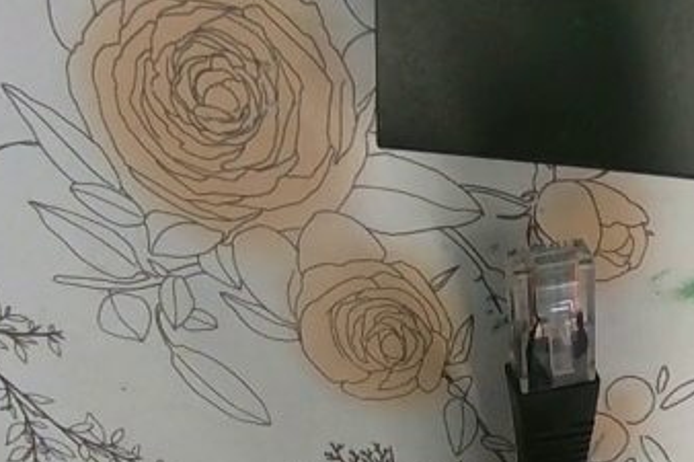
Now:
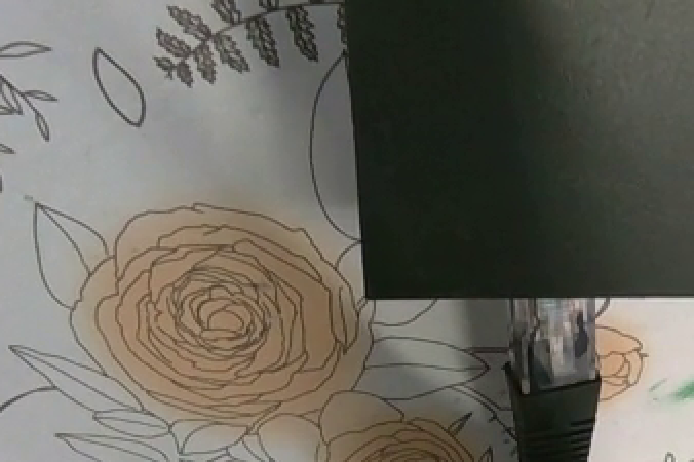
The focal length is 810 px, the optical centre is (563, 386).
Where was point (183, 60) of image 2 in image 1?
out of view
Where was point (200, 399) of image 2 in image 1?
[180, 189]
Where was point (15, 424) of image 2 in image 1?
out of view
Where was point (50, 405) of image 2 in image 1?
[29, 164]
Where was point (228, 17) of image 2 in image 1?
out of view
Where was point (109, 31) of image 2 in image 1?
out of view
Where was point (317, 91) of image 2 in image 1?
out of view
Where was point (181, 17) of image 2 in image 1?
out of view
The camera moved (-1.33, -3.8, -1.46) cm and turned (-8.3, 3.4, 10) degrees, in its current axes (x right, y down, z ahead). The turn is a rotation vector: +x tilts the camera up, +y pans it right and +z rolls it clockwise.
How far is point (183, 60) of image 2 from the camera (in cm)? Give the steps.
In image 1: out of view, so can't triangulate
Depth ≈ 9.8 cm
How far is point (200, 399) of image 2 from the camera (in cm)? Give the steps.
In image 1: (180, 189)
Lens distortion: small
Without the rotation = (180, 189) rotated by (8.3, -3.4, -10) degrees = (60, 132)
Shift in y = 132 - 399 = -267 px
Pixels from centre = 132 - 386 = -254 px
Depth = (focal length × move down - pixels from centre × move ahead) / shift = (810 × (-3.8) - (-254) × (-1.46)) / (-267) = (-3078 - 370.84) / (-267) = -3448.84 / (-267) = 12.9 cm
